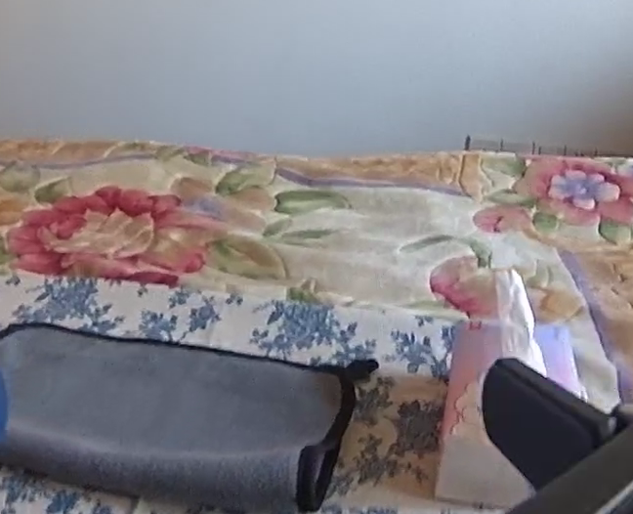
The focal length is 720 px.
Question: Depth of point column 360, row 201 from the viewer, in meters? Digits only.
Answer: 0.89

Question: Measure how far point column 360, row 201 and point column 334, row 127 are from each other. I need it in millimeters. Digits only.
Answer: 840

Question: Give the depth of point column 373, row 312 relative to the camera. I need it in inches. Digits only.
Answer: 24

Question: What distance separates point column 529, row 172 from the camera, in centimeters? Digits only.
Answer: 95

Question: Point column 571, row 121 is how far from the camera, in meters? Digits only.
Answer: 1.62

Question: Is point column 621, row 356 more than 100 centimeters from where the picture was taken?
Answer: no

